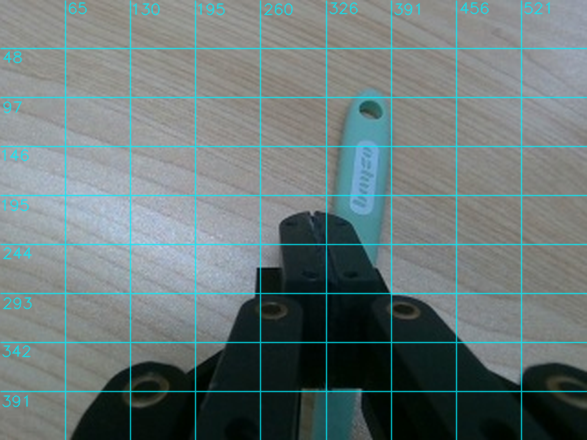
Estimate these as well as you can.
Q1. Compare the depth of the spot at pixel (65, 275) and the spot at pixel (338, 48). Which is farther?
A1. spot at pixel (338, 48)

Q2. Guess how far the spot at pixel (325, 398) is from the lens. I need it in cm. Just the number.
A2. 8.5

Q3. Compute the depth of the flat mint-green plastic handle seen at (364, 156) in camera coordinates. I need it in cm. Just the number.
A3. 12.3

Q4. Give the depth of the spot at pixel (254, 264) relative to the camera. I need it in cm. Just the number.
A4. 11.5

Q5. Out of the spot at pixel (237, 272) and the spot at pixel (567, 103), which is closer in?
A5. spot at pixel (237, 272)

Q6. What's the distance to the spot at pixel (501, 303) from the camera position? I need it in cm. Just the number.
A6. 12.0

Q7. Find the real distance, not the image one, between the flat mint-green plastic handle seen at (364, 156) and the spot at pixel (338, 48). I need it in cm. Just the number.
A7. 4.6

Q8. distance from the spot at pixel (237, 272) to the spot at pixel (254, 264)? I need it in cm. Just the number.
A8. 0.5

